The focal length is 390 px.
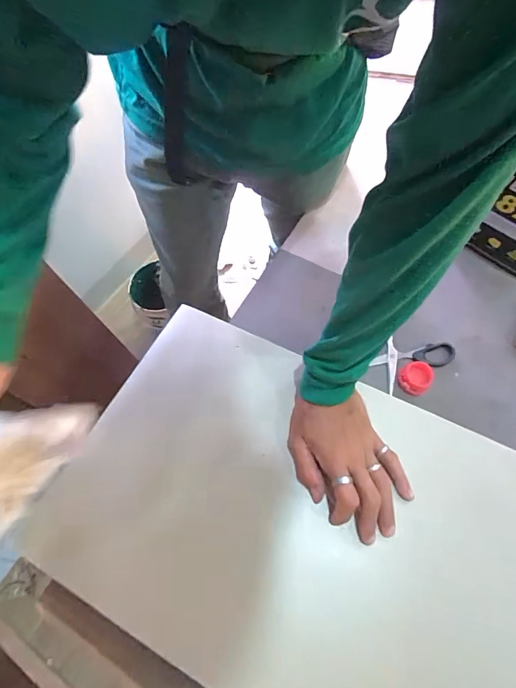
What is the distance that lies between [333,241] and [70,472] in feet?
1.539

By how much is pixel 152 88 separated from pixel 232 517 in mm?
468

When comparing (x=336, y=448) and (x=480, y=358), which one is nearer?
(x=336, y=448)

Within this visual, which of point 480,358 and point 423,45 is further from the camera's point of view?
point 423,45

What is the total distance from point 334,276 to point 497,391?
0.248 m

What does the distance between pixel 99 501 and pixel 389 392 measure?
0.350 metres

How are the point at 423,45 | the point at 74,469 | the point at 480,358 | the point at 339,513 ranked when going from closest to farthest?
the point at 339,513, the point at 74,469, the point at 480,358, the point at 423,45

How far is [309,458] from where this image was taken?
16.71 inches

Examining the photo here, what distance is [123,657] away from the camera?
39.6 centimetres

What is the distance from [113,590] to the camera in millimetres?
403

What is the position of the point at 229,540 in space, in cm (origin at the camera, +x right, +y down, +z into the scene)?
(-2.8, 19.2, 41.5)

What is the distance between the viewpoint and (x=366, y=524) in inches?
15.94

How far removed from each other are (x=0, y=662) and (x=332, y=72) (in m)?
1.248

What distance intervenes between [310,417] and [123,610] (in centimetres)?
24.5

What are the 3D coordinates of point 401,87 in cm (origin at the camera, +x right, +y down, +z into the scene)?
(28.8, -51.6, 72.8)

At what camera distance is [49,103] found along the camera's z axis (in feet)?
1.025

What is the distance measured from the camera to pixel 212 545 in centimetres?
41.6

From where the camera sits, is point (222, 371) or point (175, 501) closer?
point (175, 501)

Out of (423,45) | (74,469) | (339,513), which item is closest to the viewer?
(339,513)

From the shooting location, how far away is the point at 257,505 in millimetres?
427

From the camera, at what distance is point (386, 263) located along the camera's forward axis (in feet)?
0.983

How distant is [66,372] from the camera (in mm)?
755

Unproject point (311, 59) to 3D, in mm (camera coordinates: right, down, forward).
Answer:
(55, -293, 372)
